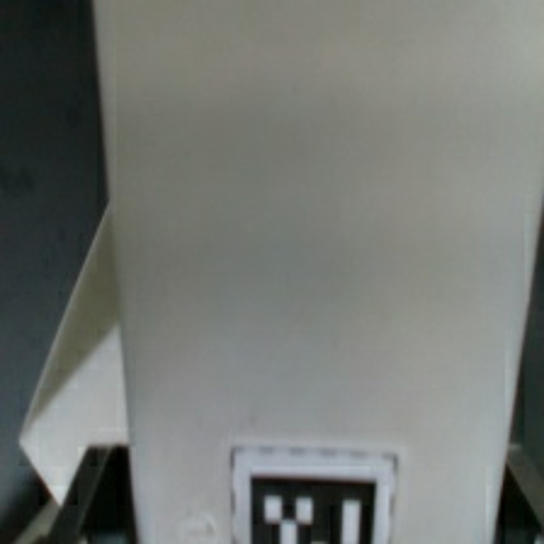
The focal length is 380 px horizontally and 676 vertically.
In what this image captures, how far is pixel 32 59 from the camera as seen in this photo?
0.186m

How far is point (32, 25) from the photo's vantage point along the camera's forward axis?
0.600ft

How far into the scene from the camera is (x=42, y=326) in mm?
211

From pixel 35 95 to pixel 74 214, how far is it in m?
0.037

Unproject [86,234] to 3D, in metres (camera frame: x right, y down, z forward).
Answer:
(-0.101, -0.010, 0.205)

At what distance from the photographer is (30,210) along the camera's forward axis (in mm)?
199

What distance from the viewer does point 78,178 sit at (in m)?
0.199

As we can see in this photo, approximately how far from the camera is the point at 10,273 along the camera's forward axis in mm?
205

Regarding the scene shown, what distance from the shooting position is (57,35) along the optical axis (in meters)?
0.185

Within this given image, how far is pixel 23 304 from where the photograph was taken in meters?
0.208

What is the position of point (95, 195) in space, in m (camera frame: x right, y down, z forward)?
(-0.094, -0.021, 0.201)

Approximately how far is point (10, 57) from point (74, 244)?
0.058m

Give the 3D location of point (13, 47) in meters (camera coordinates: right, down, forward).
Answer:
(-0.127, -0.060, 0.185)

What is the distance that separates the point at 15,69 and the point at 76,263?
0.060 m

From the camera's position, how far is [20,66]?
0.186m
